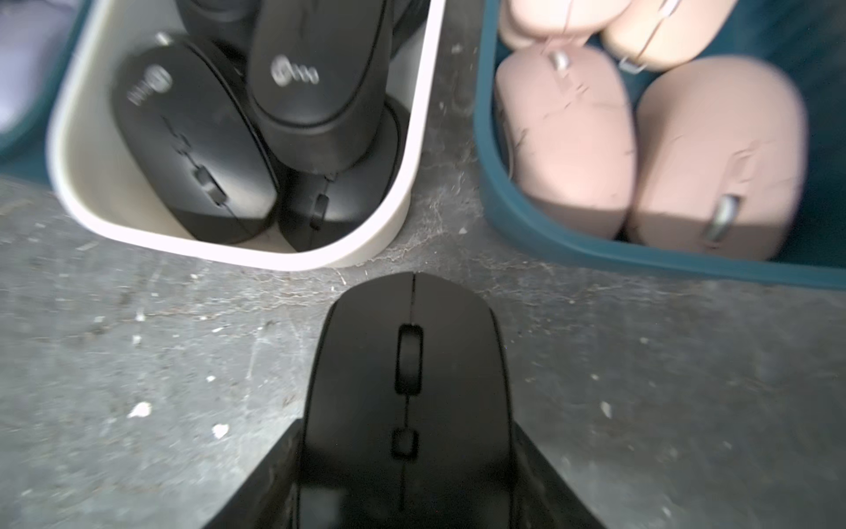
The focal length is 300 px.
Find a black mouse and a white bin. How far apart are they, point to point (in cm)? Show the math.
Black mouse: at (209, 169), depth ≈ 13.4 cm
White bin: at (101, 186), depth ≈ 13.8 cm
Difference in the image plane ≈ 5.4 cm
Depth difference = 13.8 - 13.4 = 0.4 cm
Total distance = √(difference in the image plane² + depth difference²) = √(5.4² + 0.4²) = 5.4 cm
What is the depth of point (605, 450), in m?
0.145
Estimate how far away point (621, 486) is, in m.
0.142
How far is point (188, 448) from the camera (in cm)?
16.6
